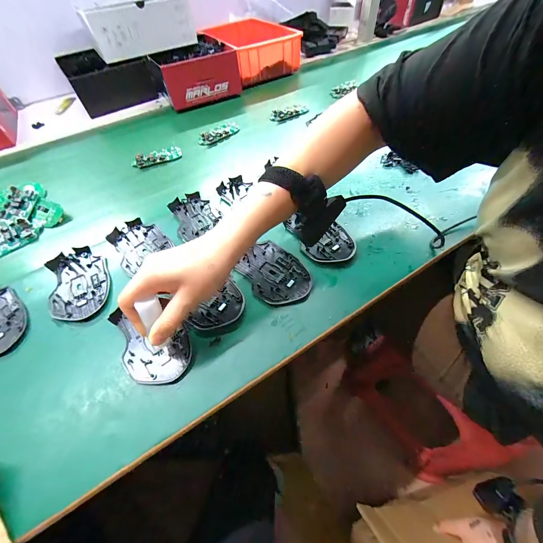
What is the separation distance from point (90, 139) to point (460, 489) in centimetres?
115.7

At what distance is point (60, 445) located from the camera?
254 mm

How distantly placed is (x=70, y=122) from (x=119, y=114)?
0.135m

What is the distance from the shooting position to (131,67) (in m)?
0.639

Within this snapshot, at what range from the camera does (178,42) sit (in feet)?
2.165

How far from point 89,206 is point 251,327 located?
38.8cm

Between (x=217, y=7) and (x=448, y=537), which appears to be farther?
(x=217, y=7)

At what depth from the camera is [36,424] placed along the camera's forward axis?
0.264 m

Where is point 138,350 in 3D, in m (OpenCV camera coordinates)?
(-0.152, 0.090, 0.296)

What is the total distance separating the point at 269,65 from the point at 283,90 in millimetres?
90

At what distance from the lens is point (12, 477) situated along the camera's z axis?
0.781 feet

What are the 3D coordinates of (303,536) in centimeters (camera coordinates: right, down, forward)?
(9.1, 74.6, 72.7)

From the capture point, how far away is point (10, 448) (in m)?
0.252

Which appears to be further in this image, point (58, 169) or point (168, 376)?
point (58, 169)

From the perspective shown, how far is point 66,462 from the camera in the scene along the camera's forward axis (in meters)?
0.246

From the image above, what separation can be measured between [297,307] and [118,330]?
8.56 inches

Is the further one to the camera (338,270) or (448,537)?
(448,537)

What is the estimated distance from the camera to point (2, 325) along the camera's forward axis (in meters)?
0.317

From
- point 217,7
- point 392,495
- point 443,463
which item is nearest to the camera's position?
point 443,463

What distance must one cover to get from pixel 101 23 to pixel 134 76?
0.108 metres

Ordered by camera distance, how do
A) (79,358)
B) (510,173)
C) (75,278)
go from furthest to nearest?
(75,278) > (79,358) > (510,173)

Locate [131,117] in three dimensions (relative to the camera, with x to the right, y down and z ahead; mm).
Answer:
(-351, -386, 646)

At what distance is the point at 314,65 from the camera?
2.700 feet
